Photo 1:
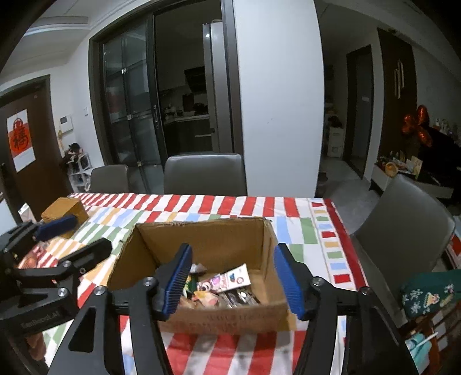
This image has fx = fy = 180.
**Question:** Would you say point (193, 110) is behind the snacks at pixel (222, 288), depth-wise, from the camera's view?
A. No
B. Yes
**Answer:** B

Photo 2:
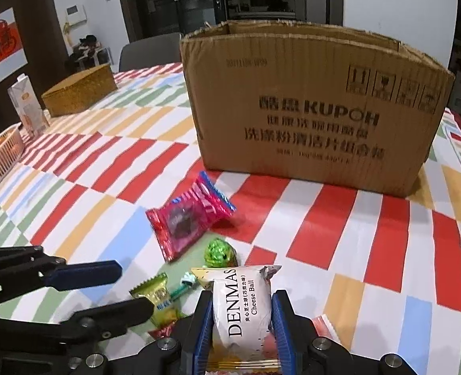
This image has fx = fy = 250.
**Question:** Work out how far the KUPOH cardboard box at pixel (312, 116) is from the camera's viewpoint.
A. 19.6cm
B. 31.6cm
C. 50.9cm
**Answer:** A

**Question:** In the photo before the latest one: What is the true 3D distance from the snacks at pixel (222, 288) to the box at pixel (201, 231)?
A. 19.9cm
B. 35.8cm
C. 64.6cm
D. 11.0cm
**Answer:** D

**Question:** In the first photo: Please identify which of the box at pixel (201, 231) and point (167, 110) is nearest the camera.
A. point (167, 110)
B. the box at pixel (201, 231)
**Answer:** B

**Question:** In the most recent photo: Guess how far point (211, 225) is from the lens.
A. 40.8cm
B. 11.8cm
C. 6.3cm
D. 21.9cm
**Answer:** D

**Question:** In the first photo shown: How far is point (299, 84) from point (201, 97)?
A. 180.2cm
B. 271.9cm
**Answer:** B

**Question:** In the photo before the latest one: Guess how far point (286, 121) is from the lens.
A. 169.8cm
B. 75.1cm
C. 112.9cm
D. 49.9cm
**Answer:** C

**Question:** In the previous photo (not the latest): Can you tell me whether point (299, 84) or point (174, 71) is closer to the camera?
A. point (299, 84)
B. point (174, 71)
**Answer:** A

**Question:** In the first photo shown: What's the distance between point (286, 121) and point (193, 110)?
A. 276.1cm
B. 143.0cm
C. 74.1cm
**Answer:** A

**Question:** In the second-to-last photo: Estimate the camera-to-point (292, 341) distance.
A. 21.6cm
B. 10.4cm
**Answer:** A

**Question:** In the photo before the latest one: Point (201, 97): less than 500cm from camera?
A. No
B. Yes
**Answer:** B

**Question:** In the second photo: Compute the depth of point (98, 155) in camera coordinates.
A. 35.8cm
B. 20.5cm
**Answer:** A

